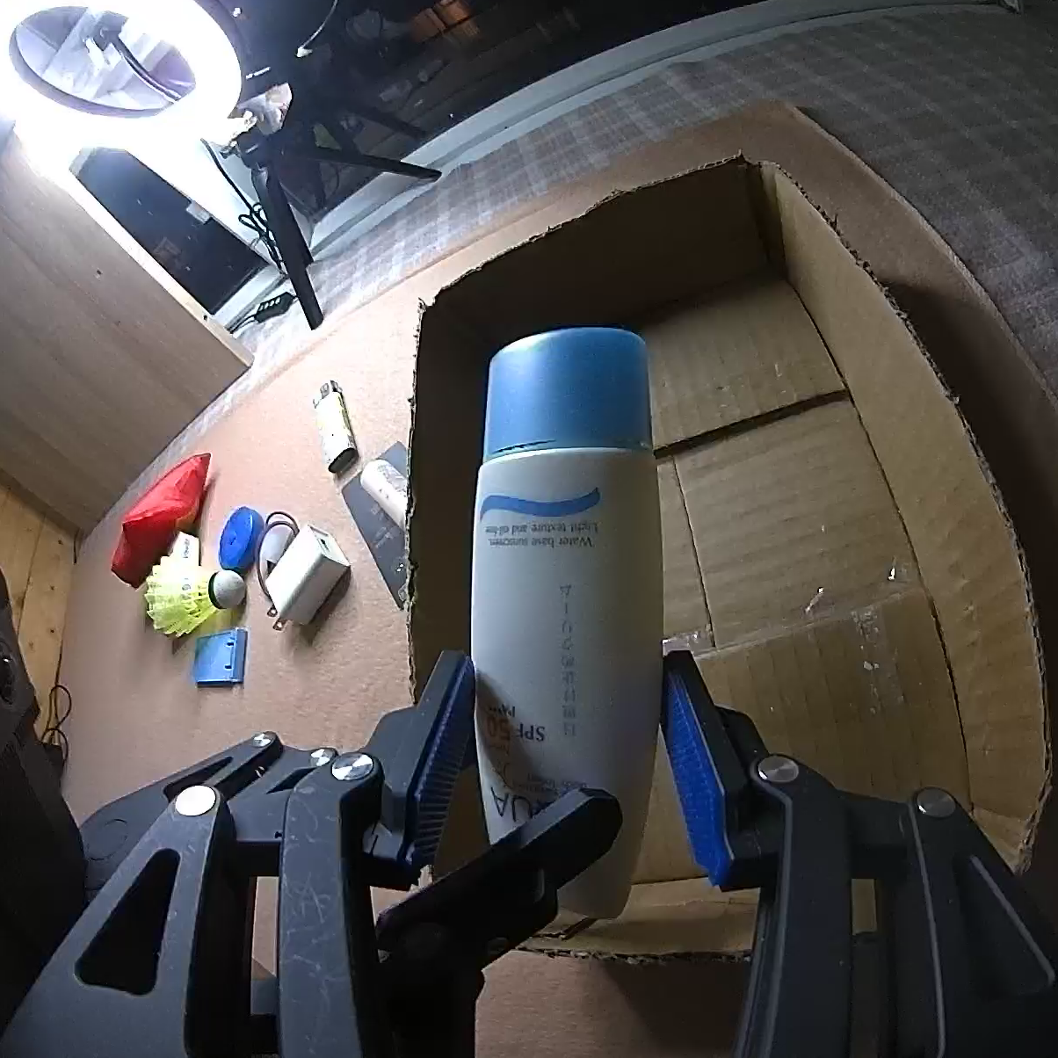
[request] I need the width of the blue cap @ (568, 385).
[reply] Around 38 millimeters
[request] Please report the distance between the lens and the cardboard box @ (846, 588).
[reply] Around 166 millimeters
[request] What's the range from the camera to the blue cap @ (568, 385)?
[reply] Around 114 millimeters
